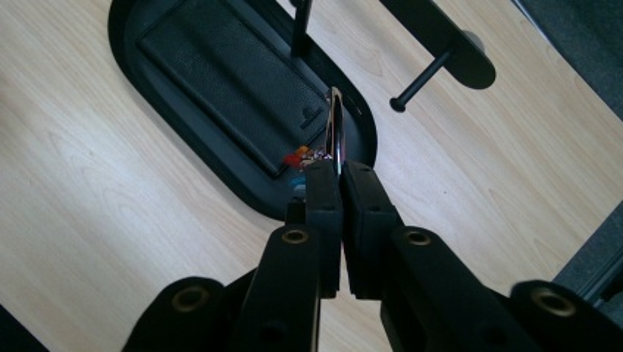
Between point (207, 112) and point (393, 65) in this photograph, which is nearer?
point (207, 112)

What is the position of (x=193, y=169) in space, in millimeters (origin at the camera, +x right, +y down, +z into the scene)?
(-117, -6, 319)

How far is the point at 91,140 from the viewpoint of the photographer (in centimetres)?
31.0

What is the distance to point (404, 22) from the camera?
0.162m

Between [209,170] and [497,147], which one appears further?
[497,147]

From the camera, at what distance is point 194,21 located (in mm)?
311

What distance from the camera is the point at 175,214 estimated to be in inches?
12.41

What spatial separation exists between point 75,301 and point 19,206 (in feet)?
0.345

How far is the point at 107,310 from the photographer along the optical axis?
306 millimetres

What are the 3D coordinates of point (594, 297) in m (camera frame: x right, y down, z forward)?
(0.924, 0.396, 1.036)

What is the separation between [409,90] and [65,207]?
0.329 meters

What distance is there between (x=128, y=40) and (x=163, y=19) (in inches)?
1.70

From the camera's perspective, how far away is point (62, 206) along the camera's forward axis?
0.305 meters

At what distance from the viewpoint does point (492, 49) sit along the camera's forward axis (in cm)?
35.7

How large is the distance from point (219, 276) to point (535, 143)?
373 millimetres

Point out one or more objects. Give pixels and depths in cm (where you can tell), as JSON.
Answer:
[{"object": "metal key ring", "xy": [335, 131]}, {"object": "black oval tray", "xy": [124, 28], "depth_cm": 31.2}]

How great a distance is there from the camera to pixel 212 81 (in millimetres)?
309

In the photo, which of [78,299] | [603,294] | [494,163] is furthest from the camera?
[603,294]
